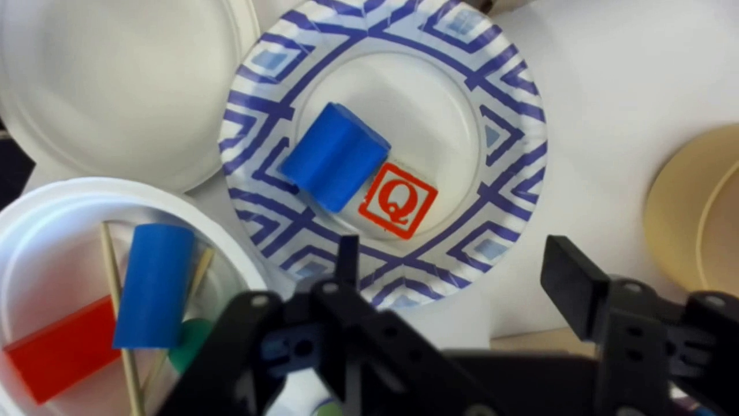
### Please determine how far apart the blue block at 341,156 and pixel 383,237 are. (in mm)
64 millimetres.

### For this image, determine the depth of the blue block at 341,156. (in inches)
7.1 inches.

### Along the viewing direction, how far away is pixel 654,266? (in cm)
22.8 centimetres.

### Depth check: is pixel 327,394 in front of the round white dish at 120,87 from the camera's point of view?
No.

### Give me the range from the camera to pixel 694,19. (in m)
0.199 metres.

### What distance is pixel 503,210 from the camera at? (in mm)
195 millimetres.

